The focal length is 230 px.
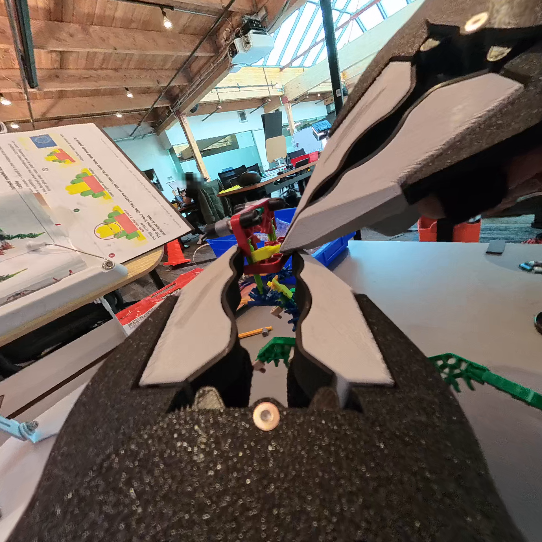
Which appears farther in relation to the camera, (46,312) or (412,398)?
(46,312)

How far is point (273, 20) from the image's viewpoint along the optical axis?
3.615 meters

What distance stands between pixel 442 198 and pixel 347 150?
0.154 ft

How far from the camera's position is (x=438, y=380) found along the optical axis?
2.45 inches

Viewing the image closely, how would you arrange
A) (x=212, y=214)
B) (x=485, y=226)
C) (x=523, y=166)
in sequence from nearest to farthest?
(x=523, y=166) → (x=485, y=226) → (x=212, y=214)

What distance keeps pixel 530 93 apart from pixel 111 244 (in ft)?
1.167

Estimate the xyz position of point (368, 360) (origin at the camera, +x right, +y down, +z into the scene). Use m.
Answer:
(0.029, 0.026, 0.068)

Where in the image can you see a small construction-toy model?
(258, 231)

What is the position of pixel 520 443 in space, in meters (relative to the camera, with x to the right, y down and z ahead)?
(0.178, 0.124, 0.163)

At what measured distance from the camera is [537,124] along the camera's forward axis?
0.209 feet

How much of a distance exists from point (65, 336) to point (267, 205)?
150.5 centimetres

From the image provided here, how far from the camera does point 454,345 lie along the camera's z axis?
9.59 inches

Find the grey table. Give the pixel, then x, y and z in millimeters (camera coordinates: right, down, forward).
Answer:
[425, 293], at (221, 32, 326)

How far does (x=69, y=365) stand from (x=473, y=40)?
63.2 centimetres

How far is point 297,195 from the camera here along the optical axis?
326.0cm

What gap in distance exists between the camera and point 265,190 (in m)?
2.313

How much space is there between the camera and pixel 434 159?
3.09 inches

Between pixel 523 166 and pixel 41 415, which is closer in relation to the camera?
pixel 523 166

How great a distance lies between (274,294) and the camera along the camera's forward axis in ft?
0.494
